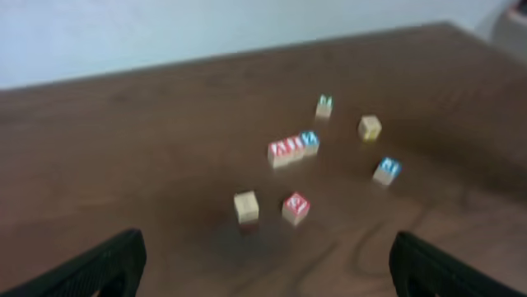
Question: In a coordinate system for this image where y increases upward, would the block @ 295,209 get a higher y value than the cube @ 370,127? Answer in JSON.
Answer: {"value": "no"}

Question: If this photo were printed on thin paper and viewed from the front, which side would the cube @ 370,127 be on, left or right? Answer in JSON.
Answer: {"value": "right"}

